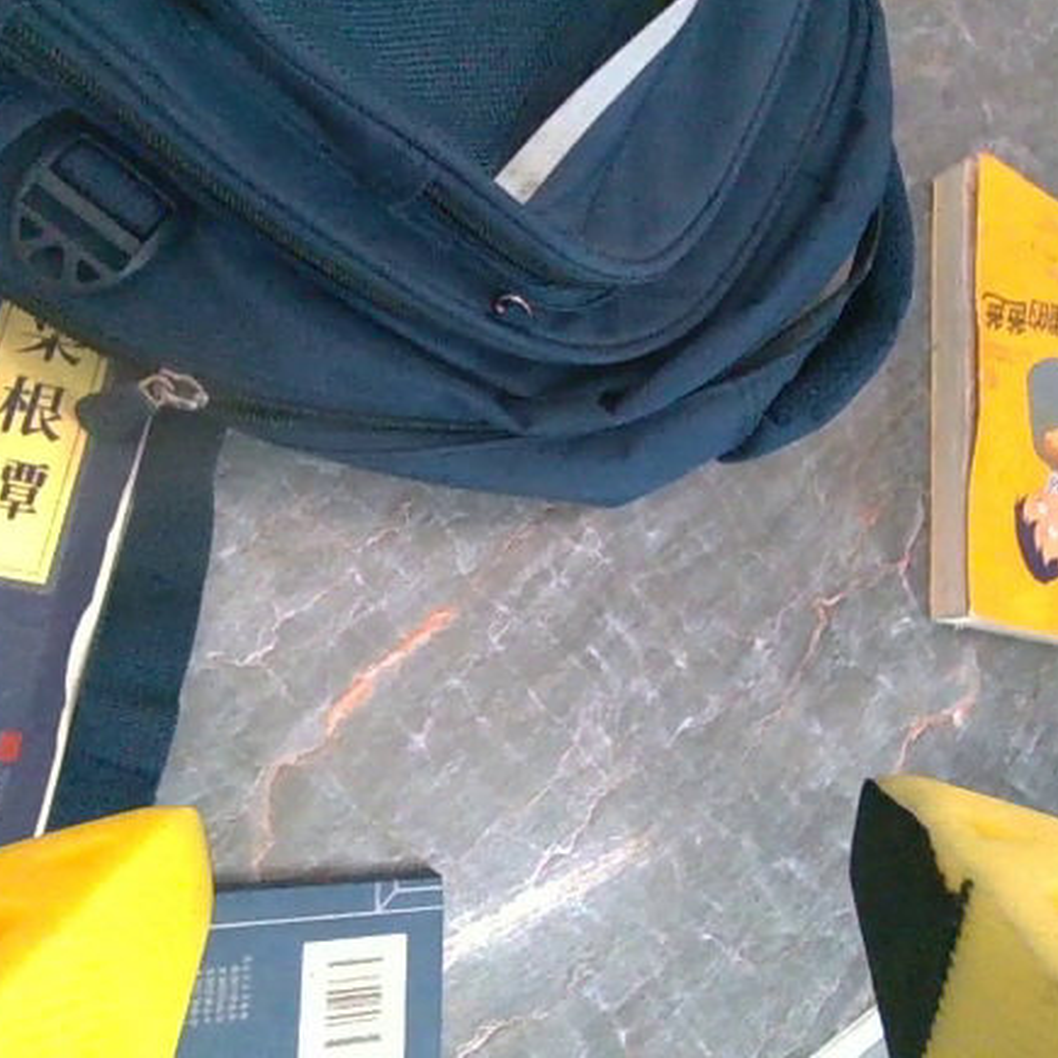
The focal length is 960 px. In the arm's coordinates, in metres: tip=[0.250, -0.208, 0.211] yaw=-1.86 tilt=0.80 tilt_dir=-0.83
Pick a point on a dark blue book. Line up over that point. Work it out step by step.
Dark blue book: at (319, 971)
Spot straight below the gripper: (207, 738)
Gap right in the image ≈ 0.032 m
Gap up in the image ≈ -0.063 m
Image right, in the arm's axes = (cos(yaw), sin(yaw)) = (cos(-1.86), sin(-1.86)) = (-0.285, -0.958)
Image up, in the arm's axes = (-sin(yaw), cos(yaw)) = (0.958, -0.285)
Move = gap right × image right + gap up × image up = 0.032 × (-0.285, -0.958) + (-0.063) × (0.958, -0.285) = (-0.069, -0.013) m
Goal = tip + move = (0.250, -0.208) + (-0.069, -0.013) = (0.181, -0.221) m
Length of the move = √((-0.069)² + (-0.013)²) = 0.070 m
Lined up to begin with (within 0.02 m)? 0.070 ≥ 0.02, so no
